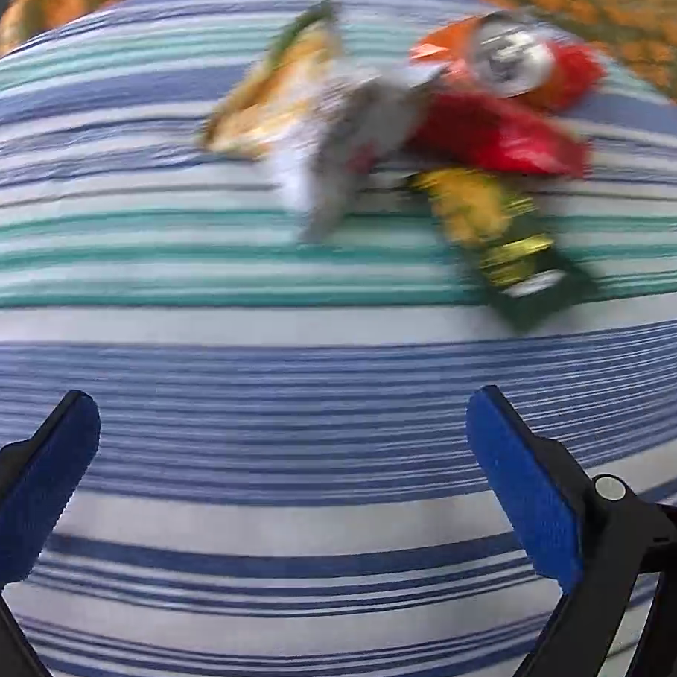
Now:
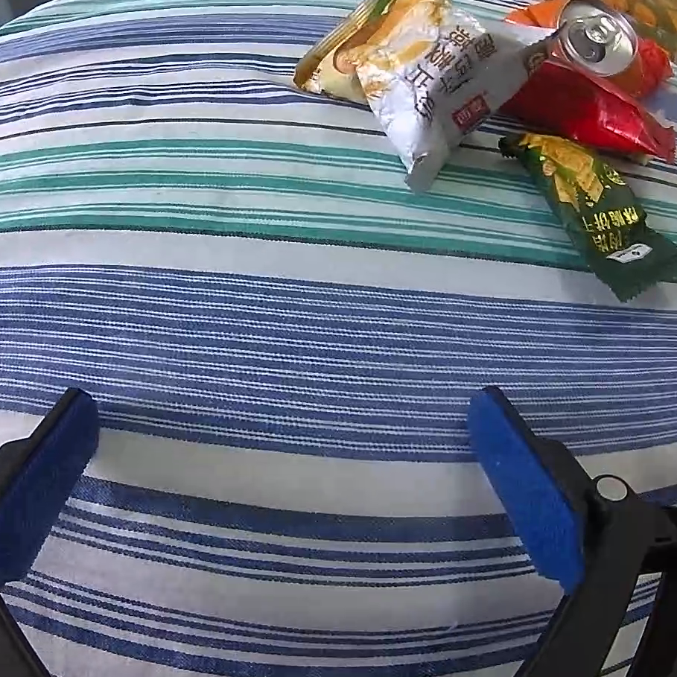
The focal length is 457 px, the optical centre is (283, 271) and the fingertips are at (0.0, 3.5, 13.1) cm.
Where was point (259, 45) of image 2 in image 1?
[172, 104]
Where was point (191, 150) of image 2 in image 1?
[104, 224]
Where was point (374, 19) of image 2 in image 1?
[272, 73]
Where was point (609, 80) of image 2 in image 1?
[517, 101]
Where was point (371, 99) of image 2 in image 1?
[262, 160]
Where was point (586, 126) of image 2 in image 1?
[492, 154]
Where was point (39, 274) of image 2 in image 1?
out of view
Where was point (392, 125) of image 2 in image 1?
[286, 183]
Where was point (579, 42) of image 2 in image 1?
[485, 65]
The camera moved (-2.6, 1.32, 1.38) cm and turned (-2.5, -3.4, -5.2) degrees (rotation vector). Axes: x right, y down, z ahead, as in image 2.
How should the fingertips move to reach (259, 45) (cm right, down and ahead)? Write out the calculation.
Match in image 1: (172, 104)
Lens distortion: too large to triangulate
Depth by eye ≈ 22.5 cm
Right of the camera ≈ -1.3 cm
Down from the camera ≈ -12.2 cm
Offset = (right, down, depth) − fingertips = (-1.3, -12.2, 22.5) − (0.0, 3.5, 13.1) = (-1.3, -15.7, 9.4) cm
Is that point where the fingertips would close? no
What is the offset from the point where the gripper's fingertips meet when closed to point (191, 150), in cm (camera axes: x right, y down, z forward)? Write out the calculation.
Match in image 1: (104, 224)
Lens distortion: too large to triangulate
Depth by eye ≈ 17.4 cm
Right of the camera ≈ -3.6 cm
Down from the camera ≈ -4.8 cm
Offset = (right, down, depth) − fingertips = (-3.6, -4.8, 17.4) − (0.0, 3.5, 13.1) = (-3.6, -8.3, 4.3) cm
Is that point where the fingertips would close? no
